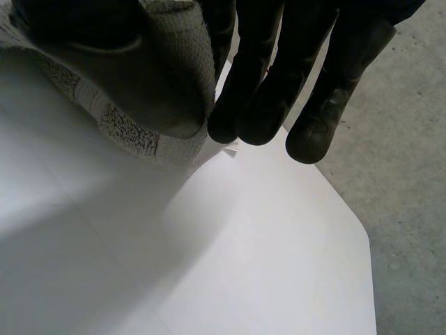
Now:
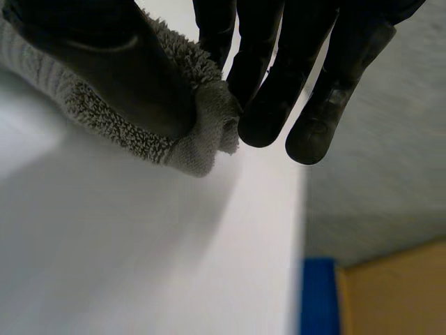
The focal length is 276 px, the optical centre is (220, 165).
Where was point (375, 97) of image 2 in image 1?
[441, 248]
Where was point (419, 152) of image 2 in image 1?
out of view
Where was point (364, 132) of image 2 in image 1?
[429, 280]
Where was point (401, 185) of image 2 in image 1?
out of view
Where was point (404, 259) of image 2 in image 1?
out of view
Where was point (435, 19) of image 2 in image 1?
out of view
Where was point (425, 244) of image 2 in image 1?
out of view
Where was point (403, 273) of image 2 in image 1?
out of view
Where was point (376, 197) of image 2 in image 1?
out of view
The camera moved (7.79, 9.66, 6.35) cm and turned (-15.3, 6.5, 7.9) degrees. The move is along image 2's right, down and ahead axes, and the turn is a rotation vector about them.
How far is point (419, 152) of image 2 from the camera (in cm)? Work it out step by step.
Match in image 1: out of view, so can't triangulate
Depth ≈ 62.8 cm
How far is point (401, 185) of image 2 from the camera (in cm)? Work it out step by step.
Match in image 1: out of view, so can't triangulate
Depth ≈ 68.5 cm
